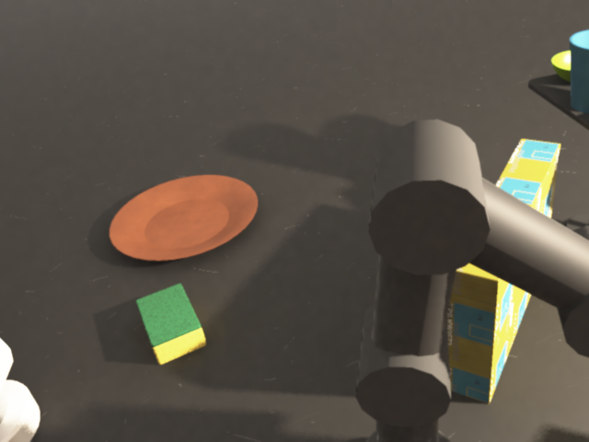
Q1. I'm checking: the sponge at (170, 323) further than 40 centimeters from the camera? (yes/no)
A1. yes

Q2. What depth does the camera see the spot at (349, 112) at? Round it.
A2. Somewhere near 136 centimeters.

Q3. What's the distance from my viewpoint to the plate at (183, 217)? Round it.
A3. 108 centimeters, roughly.

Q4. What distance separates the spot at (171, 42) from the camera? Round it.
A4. Roughly 199 centimeters from the viewpoint.

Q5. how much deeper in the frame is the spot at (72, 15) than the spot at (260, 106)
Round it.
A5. It's 104 centimeters farther away.

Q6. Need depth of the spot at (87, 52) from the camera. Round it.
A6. Somewhere near 203 centimeters.

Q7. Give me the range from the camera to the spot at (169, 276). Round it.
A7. About 95 centimeters.

